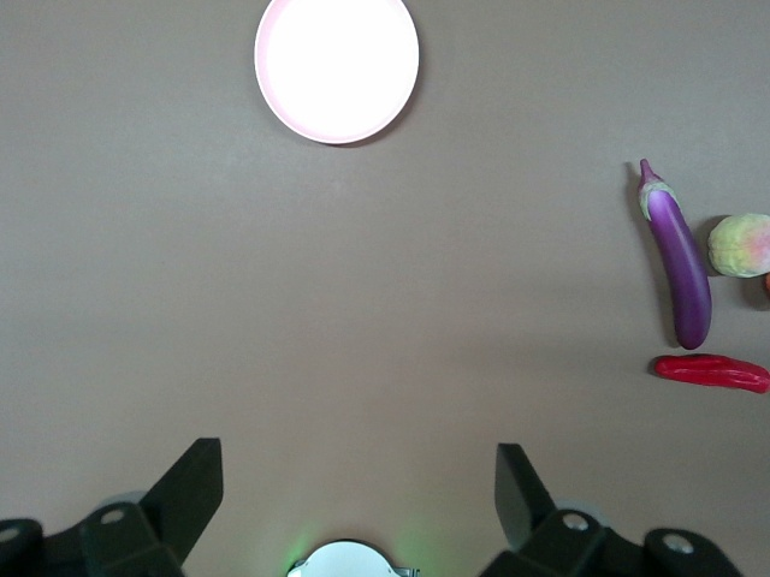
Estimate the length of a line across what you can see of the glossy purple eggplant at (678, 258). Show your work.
Physical size ≈ 21.9 cm
Edges: (656, 175), (702, 343)
Apparent size = √((702 − 656)² + (343 − 175)²) = 174 px
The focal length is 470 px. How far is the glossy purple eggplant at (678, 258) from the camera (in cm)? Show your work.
Depth = focal length × physical size ÷ apparent size = 470 × 21.9 ÷ 174 = 59.2 cm
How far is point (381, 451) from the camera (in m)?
0.672
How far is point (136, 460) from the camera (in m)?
0.700
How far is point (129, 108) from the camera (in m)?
0.605
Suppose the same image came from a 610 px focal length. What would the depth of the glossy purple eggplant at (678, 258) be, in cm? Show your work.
Depth = focal length × physical size ÷ apparent size = 610 × 21.9 ÷ 174 = 76.8 cm
